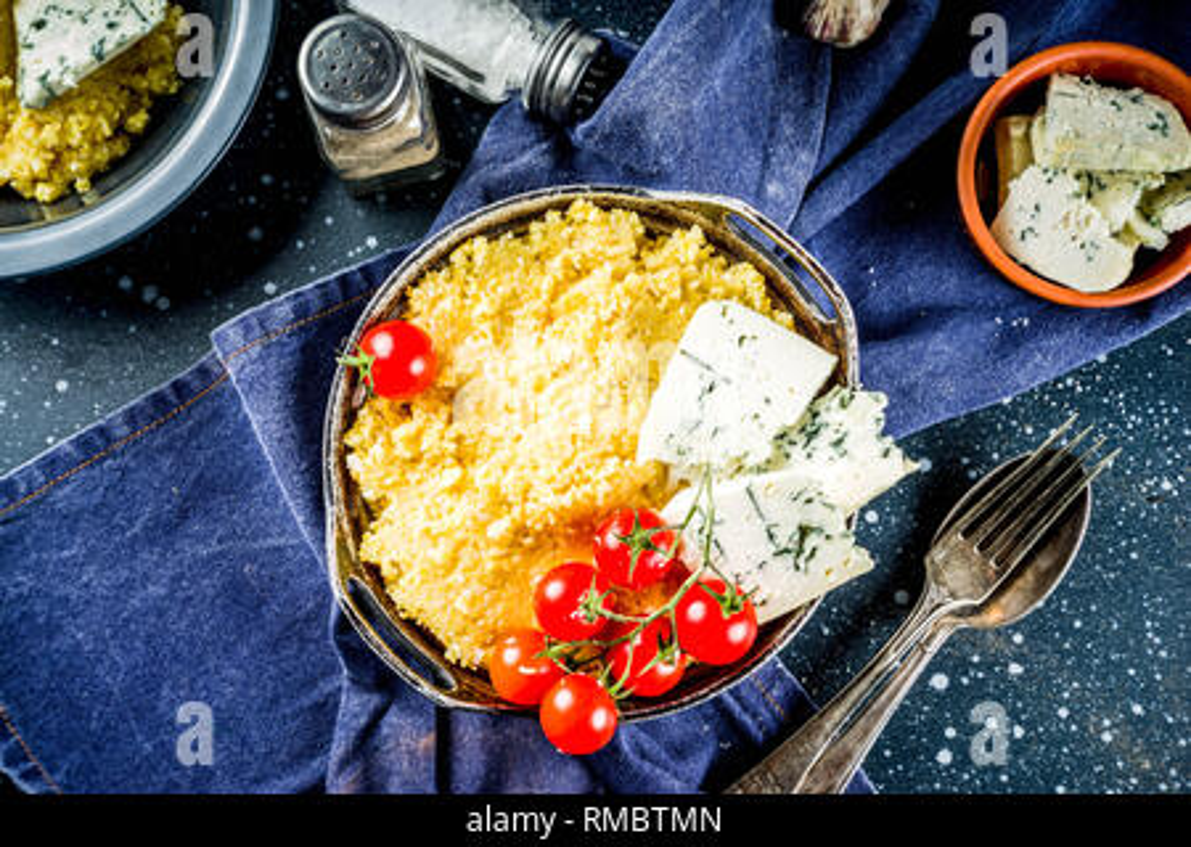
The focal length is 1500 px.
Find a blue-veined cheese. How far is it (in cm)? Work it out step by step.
Location: (768, 538)
Opposite edges: (668, 504), (869, 570)
Size in pixels = √((869 - 668)² + (570 - 504)²) = 212 px
Real size ≈ 7.1 cm
Distance from the camera = focal length · real size / size in pixels = 1500 · 7.1 / 212 = 50.2 cm
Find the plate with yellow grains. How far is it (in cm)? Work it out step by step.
Location: (599, 459)
Opposite edges: (345, 607), (842, 305)
Size in pixels = √((842 - 345)² + (607 - 305)²) = 582 px
Real size ≈ 19.8 cm
Distance from the camera = focal length · real size / size in pixels = 1500 · 19.8 / 582 = 51.0 cm
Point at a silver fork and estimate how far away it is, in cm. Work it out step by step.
Location: (943, 596)
Opposite edges: (768, 792), (1089, 430)
Size in pixels = √((1089 - 768)² + (792 - 430)²) = 484 px
Real size ≈ 18.7 cm
Distance from the camera = focal length · real size / size in pixels = 1500 · 18.7 / 484 = 58.0 cm
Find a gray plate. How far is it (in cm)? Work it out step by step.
Location: (387, 303)
Opposite edges: (366, 641), (758, 213)
Size in pixels = √((758 - 366)² + (641 - 213)²) = 580 px
Real size ≈ 20.5 cm
Distance from the camera = focal length · real size / size in pixels = 1500 · 20.5 / 580 = 53.0 cm
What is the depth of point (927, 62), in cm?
56.9
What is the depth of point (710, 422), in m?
0.502
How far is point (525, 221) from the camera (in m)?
0.539
